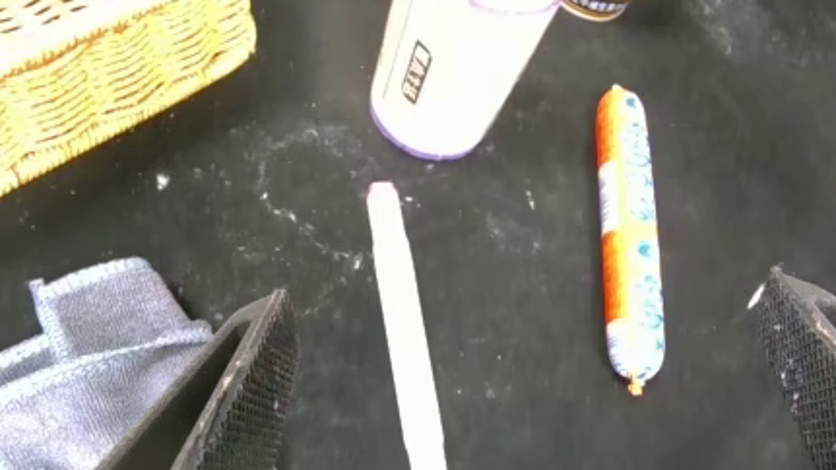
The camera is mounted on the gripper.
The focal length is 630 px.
Q: Which side edge, right or left, could the grey towel @ (63,406) reach only after the longer sideways trip?
A: Right
Q: Mirror this picture across its horizontal midline: is the grey towel @ (63,406) now right or left of centre?
A: Left
